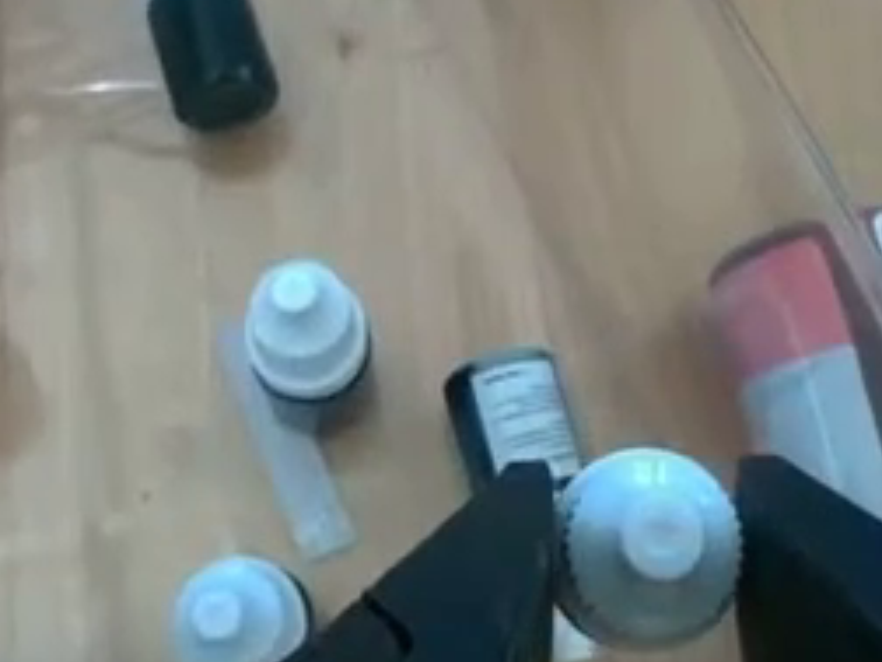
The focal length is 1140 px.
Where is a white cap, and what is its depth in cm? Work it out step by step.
Position in the image: (649, 516)
Edges: (649, 450), (649, 646)
Size in the image = 646 − 450 = 196 px
Physical size ≈ 1.6 cm
Distance from the camera = focal length × physical size ÷ size in the image = 1140 × 1.6 ÷ 196 = 9.3 cm
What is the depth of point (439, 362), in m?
0.21
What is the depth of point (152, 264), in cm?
21.0
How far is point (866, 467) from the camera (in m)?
0.17
